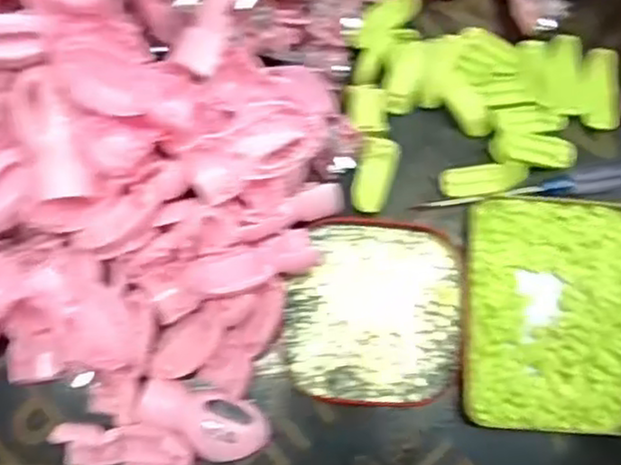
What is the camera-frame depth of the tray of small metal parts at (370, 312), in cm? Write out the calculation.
Opposite edges: (370, 219), (370, 406)
True size parallel to the image plane ≈ 10.4 cm
Size in pixels = 406 − 219 = 187 px
Focal length ≈ 710 px
Depth = focal length × true size / size in pixels = 710 × 10.4 / 187 = 39.5 cm
